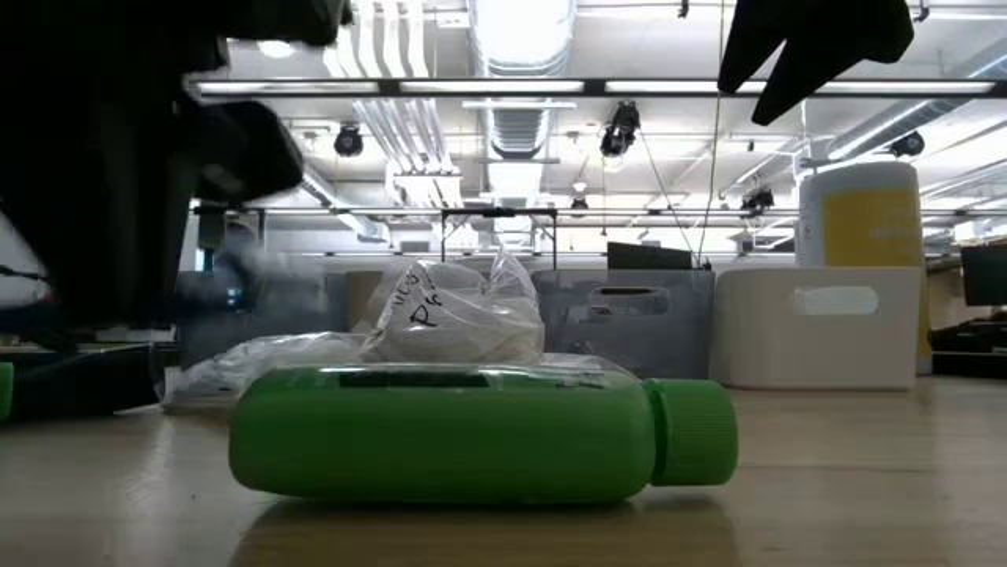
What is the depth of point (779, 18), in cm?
26.3
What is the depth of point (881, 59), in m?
0.340
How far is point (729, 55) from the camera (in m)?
0.287
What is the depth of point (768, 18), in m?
0.268
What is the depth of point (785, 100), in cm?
32.2
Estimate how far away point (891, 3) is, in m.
0.312
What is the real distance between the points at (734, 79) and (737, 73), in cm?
0.3
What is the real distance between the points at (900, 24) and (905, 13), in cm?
0.6
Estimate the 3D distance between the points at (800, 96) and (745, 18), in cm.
7.3
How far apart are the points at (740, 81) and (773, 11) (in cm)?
3.5
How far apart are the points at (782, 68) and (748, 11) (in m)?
0.070
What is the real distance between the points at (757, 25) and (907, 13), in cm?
11.5
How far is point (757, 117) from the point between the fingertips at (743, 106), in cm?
2.7
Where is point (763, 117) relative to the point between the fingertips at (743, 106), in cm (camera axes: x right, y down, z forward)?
2.1, 0.1, 1.7
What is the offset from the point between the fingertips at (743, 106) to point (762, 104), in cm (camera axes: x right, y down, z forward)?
2.1, -0.7, 1.8
